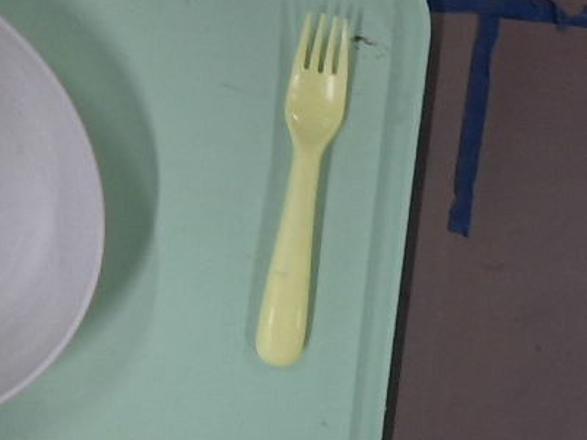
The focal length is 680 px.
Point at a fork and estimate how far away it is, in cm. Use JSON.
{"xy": [301, 222], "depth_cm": 30.6}
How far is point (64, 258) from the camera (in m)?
0.307
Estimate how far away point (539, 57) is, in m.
0.306
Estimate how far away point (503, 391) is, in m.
0.337
